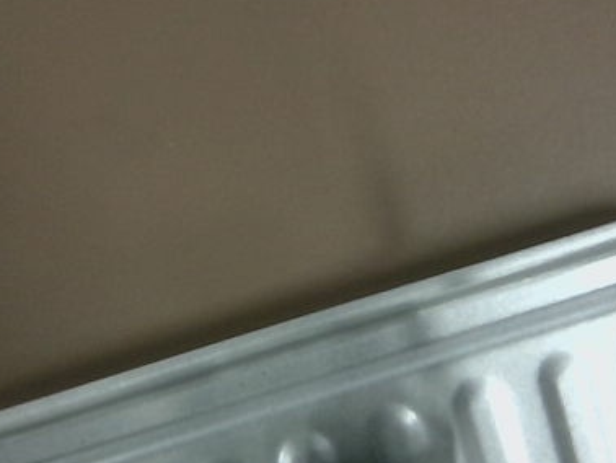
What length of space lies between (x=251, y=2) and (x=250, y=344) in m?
0.073

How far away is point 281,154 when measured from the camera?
0.166 m

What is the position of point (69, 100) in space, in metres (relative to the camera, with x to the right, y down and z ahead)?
(-0.051, -0.028, 0.165)

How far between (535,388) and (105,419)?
0.309ft

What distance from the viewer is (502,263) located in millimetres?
156

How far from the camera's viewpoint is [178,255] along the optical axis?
0.167 metres

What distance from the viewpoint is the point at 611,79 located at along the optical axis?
0.546 feet

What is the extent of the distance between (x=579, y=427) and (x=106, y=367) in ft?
0.347

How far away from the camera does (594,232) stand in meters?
0.157

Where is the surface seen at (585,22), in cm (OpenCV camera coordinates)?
(6.1, -4.6, 16.6)

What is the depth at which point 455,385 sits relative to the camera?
16.6 cm

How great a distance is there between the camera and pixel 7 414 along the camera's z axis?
0.153 m

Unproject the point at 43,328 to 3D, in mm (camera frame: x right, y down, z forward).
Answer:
(-57, 21, 167)

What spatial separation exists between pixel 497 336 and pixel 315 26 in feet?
0.258

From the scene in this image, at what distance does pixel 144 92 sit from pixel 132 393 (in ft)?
0.211

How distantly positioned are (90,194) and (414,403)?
0.084m

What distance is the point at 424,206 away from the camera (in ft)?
0.549

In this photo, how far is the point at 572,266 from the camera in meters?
0.165
